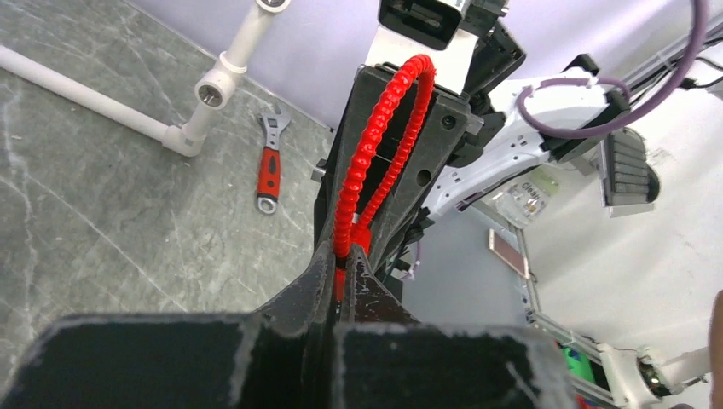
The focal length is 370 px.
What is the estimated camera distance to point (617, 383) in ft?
2.907

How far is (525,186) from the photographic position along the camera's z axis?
3.451ft

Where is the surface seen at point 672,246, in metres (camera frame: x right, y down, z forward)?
(1.162, 0.149, 1.356)

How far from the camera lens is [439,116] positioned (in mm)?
197

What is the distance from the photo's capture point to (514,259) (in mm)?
969

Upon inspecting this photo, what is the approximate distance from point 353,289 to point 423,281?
643 millimetres

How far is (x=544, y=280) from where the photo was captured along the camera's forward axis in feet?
5.176

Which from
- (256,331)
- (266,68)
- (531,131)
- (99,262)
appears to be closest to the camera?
(256,331)

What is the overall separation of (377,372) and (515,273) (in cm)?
100.9

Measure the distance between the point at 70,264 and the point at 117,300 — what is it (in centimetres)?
6.2

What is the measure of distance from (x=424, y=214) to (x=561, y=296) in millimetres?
1423

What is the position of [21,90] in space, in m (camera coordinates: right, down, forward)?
(-0.426, -0.146, 0.458)

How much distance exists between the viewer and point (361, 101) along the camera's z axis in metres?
0.200

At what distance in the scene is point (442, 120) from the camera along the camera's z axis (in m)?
0.201

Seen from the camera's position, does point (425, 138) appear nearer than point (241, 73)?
Yes

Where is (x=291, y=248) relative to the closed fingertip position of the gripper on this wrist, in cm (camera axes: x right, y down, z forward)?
(-10.2, 4.8, 42.8)

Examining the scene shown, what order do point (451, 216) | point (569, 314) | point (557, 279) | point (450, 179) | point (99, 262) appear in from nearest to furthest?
point (99, 262), point (450, 179), point (451, 216), point (557, 279), point (569, 314)

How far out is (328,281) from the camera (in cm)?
10.0

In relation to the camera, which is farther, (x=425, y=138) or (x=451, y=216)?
(x=451, y=216)

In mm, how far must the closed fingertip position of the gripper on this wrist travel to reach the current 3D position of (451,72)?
129

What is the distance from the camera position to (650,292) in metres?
1.575

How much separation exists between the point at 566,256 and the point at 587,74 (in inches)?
47.65

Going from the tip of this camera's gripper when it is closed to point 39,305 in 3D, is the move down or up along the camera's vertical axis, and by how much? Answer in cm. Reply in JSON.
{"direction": "down", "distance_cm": 8.1}

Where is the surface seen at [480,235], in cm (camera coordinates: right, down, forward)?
(30.5, 7.3, 93.6)

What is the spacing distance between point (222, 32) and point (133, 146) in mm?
336

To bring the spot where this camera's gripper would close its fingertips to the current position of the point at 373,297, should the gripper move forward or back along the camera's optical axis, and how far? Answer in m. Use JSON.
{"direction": "back", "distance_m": 0.060}

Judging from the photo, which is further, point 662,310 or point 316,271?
point 662,310
